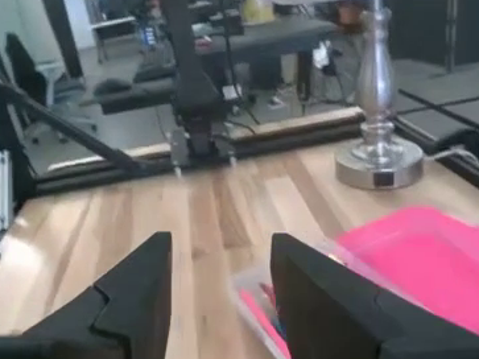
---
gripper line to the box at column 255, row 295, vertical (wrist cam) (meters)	down 0.218
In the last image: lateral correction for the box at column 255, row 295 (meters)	right 0.065
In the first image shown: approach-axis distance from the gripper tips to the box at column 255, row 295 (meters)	0.279
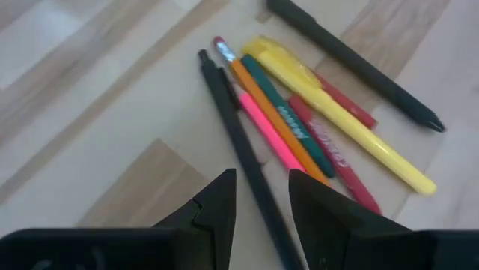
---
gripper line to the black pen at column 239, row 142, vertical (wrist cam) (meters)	up 0.005
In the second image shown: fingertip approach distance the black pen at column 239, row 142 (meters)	0.031
